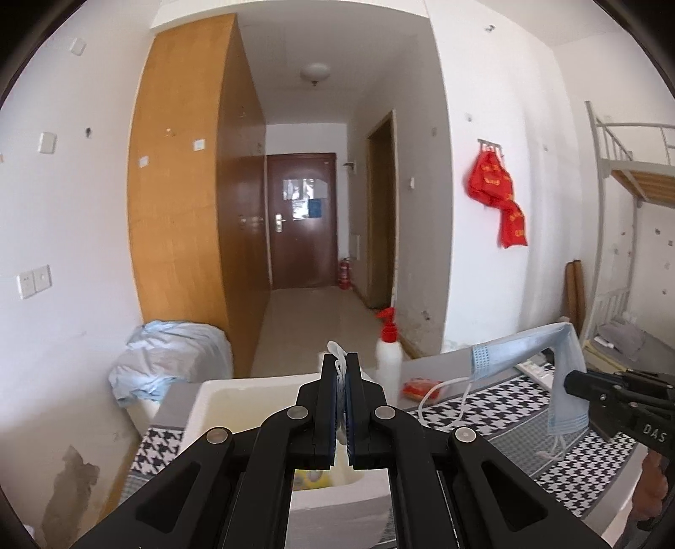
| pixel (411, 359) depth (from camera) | 6.4 ft |
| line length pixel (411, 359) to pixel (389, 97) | 7.5 ft |
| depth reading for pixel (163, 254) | 3.9 ft |
